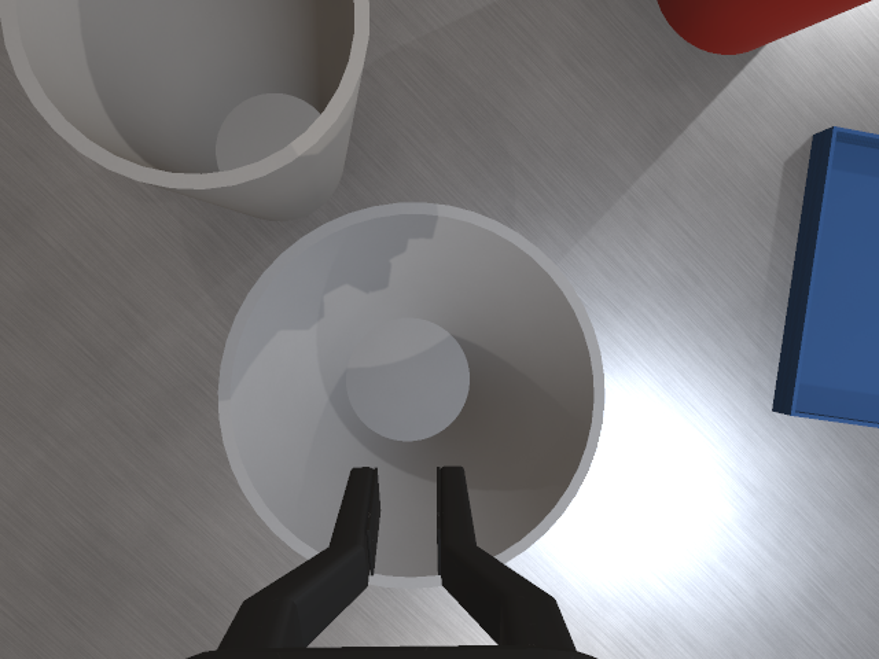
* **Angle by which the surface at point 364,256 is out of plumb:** 30 degrees
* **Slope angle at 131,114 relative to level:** 84 degrees
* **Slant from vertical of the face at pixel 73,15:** 5 degrees
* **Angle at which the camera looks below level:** 84 degrees
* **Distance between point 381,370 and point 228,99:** 4.3 inches
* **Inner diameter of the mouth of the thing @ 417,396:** 4.2 inches
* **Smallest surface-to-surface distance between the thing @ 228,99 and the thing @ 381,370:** 0.4 inches
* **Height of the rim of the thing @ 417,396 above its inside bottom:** 2.0 inches
